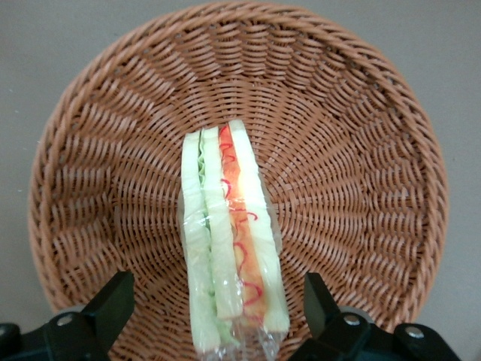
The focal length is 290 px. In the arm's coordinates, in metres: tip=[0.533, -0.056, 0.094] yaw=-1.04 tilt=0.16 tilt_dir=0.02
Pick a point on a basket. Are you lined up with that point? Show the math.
Basket: pixel (90, 158)
Spot straight below the gripper: (220, 277)
Gap right in the image: about -0.096 m
Gap up in the image: about 0.072 m
Image right, in the arm's axes = (cos(yaw), sin(yaw)) = (cos(-1.04), sin(-1.04)) = (0.506, -0.862)
Image up, in the arm's axes = (-sin(yaw), cos(yaw)) = (0.862, 0.506)
Move = gap right * image right + gap up * image up = -0.096 * (0.506, -0.862) + 0.072 * (0.862, 0.506) = (0.013, 0.119) m
Target = tip + move = (0.533, -0.056) + (0.013, 0.119) = (0.546, 0.063) m
Length of the move = sqrt(0.013^2 + 0.119^2) = 0.120 m
Lined up (within 0.02 m)? 0.120 >= 0.02, so no
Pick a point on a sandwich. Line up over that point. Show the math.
Sandwich: pixel (225, 241)
Spot straight below the gripper: (220, 277)
Gap right in the image: about 0.003 m
Gap up in the image: about 0.021 m
Image right, in the arm's axes = (cos(yaw), sin(yaw)) = (cos(-1.04), sin(-1.04)) = (0.506, -0.862)
Image up, in the arm's axes = (-sin(yaw), cos(yaw)) = (0.862, 0.506)
Move = gap right * image right + gap up * image up = 0.003 * (0.506, -0.862) + 0.021 * (0.862, 0.506) = (0.020, 0.008) m
Target = tip + move = (0.533, -0.056) + (0.020, 0.008) = (0.553, -0.048) m
Length of the move = sqrt(0.020^2 + 0.008^2) = 0.022 m
Lined up already (within 0.02 m)? 0.022 >= 0.02, so no
